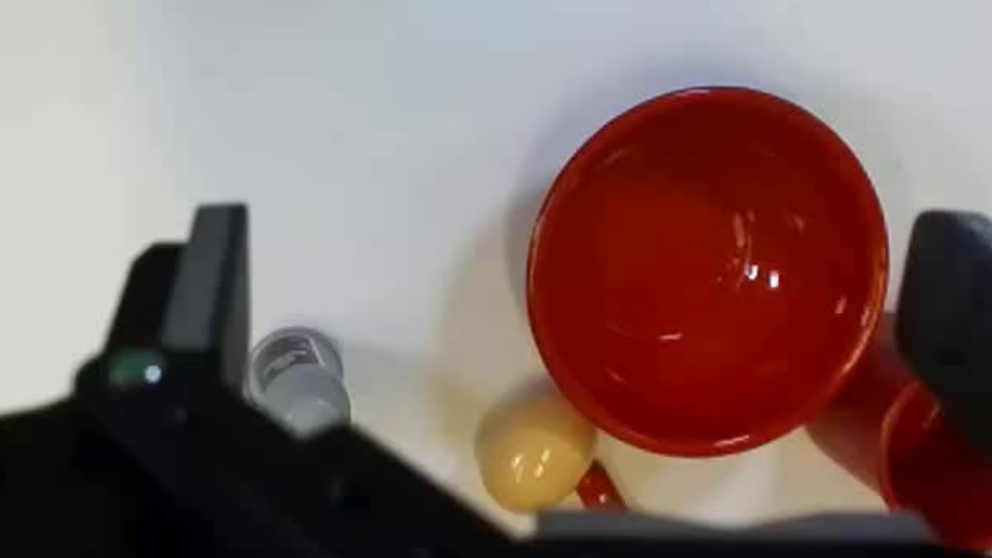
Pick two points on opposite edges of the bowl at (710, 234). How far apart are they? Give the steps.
Physical span ≈ 16.3 cm
Edges: (706, 88), (706, 456)
Span in the image = 456 - 88 = 368 px
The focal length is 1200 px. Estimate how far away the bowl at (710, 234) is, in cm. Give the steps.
Distance from the camera = focal length × physical span / span in the image = 1200 × 16.3 / 368 = 53.2 cm
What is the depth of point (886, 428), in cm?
52.8
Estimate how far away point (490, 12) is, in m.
0.56
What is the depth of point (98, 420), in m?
0.11
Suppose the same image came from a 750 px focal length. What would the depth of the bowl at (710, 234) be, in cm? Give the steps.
Distance from the camera = focal length × physical span / span in the image = 750 × 16.3 / 368 = 33.2 cm
